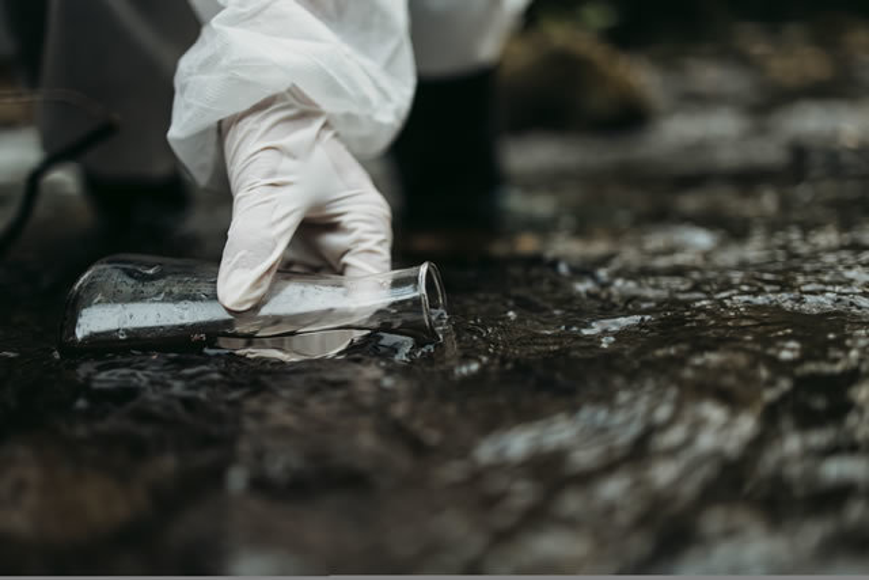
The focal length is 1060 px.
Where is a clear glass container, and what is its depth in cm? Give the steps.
Position in the image: (202, 319)
Edge pixels: (67, 306), (444, 303)
Apparent span = sqrt((444 - 67)**2 + (306 - 303)**2) = 377 px
Real span ~ 17.2 cm
Distance = focal length * real span / apparent span = 1060 * 17.2 / 377 = 48.4 cm
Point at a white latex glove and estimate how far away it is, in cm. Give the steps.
Position in the image: (296, 200)
Edge pixels: (277, 97), (307, 265)
Apparent span = sqrt((307 - 277)**2 + (265 - 97)**2) = 171 px
Real span ~ 8.3 cm
Distance = focal length * real span / apparent span = 1060 * 8.3 / 171 = 51.5 cm
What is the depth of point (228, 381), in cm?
45.8
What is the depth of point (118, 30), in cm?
73.6
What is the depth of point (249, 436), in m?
0.417
